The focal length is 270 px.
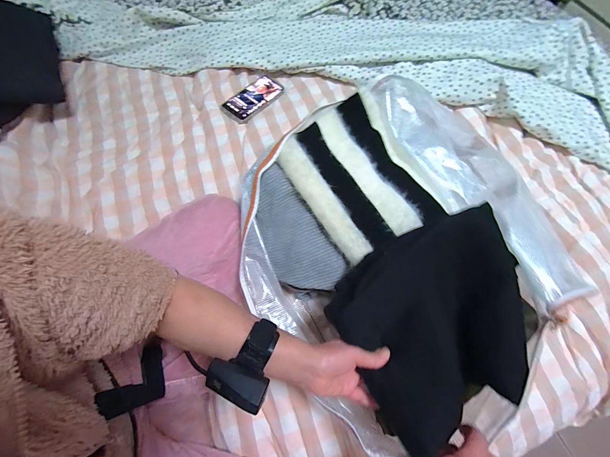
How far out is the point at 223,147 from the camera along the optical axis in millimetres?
619

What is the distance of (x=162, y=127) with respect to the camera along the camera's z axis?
651mm

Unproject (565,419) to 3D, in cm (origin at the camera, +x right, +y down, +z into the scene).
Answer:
(45.9, 33.6, 47.4)

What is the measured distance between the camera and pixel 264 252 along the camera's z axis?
1.563 feet

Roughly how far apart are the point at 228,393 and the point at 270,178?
1.069ft

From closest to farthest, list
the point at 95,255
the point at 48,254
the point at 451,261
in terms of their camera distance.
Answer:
the point at 48,254, the point at 95,255, the point at 451,261

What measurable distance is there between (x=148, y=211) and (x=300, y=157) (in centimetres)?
35.9

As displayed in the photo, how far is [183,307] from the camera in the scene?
0.986ft

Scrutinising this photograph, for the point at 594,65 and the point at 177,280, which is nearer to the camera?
the point at 177,280

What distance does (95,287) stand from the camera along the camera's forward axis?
0.718 ft

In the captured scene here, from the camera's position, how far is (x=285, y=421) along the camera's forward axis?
45.1cm

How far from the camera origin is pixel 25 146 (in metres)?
0.618

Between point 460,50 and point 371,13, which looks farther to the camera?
point 371,13

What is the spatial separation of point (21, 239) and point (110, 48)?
795mm

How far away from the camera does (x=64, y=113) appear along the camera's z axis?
2.157 feet

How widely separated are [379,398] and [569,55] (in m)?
0.873

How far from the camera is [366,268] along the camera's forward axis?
1.337ft

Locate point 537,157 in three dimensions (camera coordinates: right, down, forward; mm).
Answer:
(534, -164, 620)

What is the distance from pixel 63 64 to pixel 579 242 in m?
1.268

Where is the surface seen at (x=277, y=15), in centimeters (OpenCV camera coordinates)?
(-7.8, -61.3, 77.5)

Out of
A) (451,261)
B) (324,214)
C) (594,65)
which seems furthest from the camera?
(594,65)

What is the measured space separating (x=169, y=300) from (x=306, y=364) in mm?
176

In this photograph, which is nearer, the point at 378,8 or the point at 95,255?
the point at 95,255
